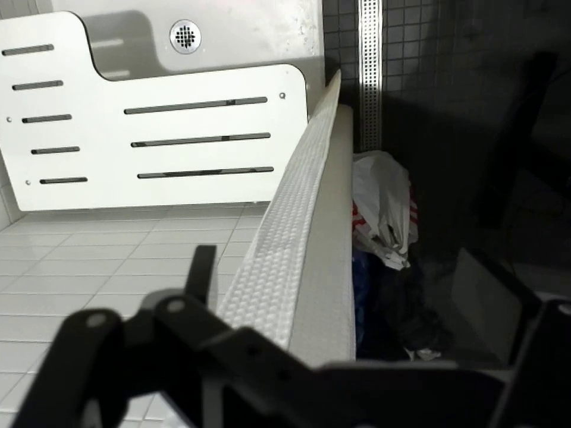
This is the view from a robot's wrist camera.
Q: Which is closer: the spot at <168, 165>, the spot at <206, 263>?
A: The spot at <206, 263>
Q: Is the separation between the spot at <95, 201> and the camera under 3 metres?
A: Yes
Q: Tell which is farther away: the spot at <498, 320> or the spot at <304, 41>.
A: The spot at <304, 41>
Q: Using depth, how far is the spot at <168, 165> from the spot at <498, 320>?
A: 1.15 metres
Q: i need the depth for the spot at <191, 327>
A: 0.10 metres
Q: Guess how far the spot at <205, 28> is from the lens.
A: 1.54 metres
